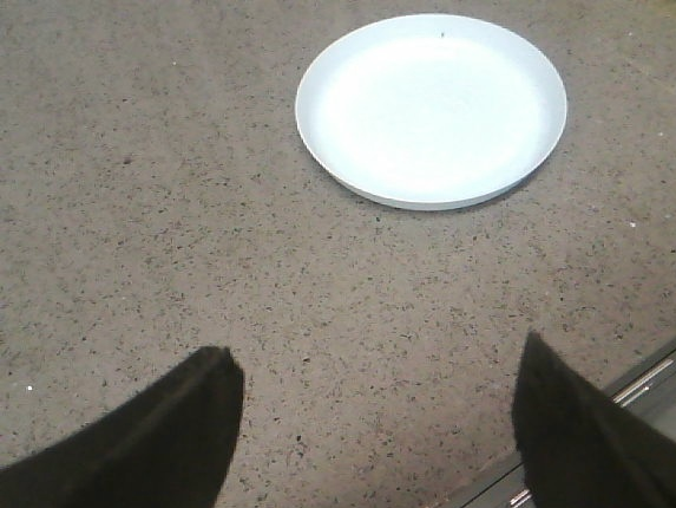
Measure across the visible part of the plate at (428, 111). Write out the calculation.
Real size ≈ 18.1 cm
Edge pixels: (295, 112), (566, 112)
Size in pixels = 566 - 295 = 271 px
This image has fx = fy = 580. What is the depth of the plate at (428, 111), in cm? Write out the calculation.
Distance = focal length * real size / size in pixels = 580 * 18.1 / 271 = 38.7 cm
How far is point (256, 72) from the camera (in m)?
0.45
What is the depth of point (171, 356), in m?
0.32
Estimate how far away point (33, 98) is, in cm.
44.4
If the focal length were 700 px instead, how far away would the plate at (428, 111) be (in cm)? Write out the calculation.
Distance = focal length * real size / size in pixels = 700 * 18.1 / 271 = 46.8 cm
